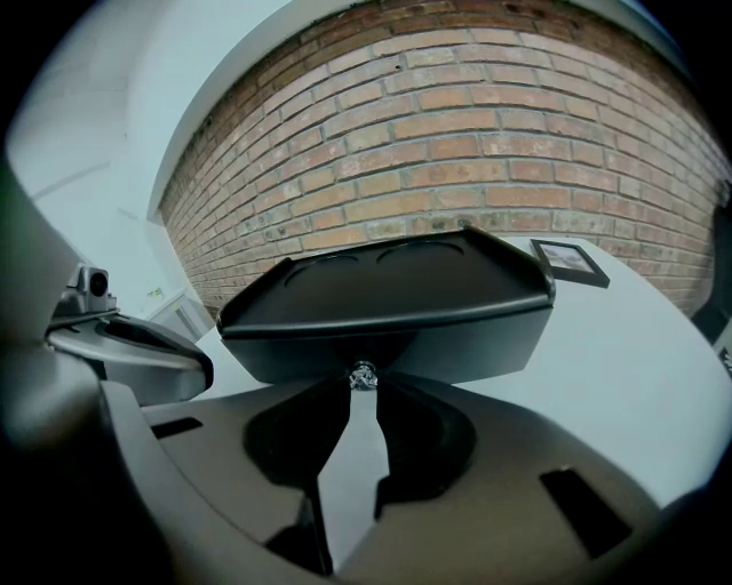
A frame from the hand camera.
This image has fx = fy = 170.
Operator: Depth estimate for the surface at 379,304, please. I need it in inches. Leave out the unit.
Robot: 5
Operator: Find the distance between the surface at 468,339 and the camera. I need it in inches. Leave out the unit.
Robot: 4
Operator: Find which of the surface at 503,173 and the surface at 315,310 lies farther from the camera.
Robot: surface at 503,173
